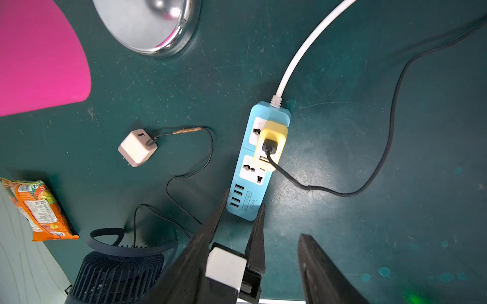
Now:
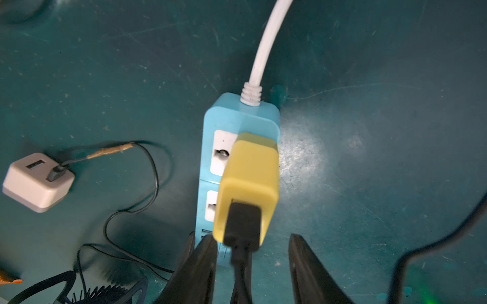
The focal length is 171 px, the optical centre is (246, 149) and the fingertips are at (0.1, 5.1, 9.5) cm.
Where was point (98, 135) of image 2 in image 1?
[181, 121]
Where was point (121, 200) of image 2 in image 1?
[180, 167]
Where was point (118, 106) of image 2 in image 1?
[199, 104]
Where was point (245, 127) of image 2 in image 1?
[271, 116]
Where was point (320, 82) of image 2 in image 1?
[314, 98]
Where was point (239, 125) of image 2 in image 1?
[268, 115]
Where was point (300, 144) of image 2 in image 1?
[302, 135]
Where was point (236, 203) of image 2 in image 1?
[267, 138]
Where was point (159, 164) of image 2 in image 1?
[214, 141]
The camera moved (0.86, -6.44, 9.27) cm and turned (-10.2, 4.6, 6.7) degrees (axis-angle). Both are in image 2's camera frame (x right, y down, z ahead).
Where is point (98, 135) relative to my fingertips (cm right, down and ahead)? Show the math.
Same point in image 1: (181, 121)
Lens distortion: small
Corrected for the turn = (181, 121) rotated by (10.2, -4.6, -6.7) degrees = (157, 96)
Disparity in x = 157 − 98 = 59 px
Pixels from centre = 157 − 246 = -89 px
Depth = (focal length × move right − pixels from centre × move ahead) / disparity = (171 × 0.86 − (-89) × 9.27) / 59 = (147.06 − (-825.03)) / 59 = 972.09 / 59 = 16.5 cm
Right of the camera ≈ -14.3 cm
Down from the camera ≈ -1.2 cm
From the fingertips = (right, down, depth) − fingertips = (-14.3, -1.2, 16.5) − (0.1, 5.1, 9.5) = (-14.4, -6.3, 7.0) cm
Between the fingers? no
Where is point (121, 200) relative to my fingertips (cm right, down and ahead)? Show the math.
Same point in image 1: (180, 167)
Lens distortion: small
Corrected for the turn = (180, 167) rotated by (10.2, -4.6, -6.7) degrees = (165, 145)
Disparity in y = 145 − 200 = -55 px
Pixels from centre = 145 − 149 = -4 px
Depth = (focal length × move down − pixels from centre × move ahead) / disparity = (171 × (-6.44) − (-4) × 9.27) / (-55) = (-1101.24 − (-37.08)) / (-55) = -1064.16 / (-55) = 19.3 cm
Right of the camera ≈ -14.2 cm
Down from the camera ≈ 5.4 cm
From the fingertips = (right, down, depth) − fingertips = (-14.2, 5.4, 19.3) − (0.1, 5.1, 9.5) = (-14.3, 0.3, 9.8) cm
Between the fingers? no
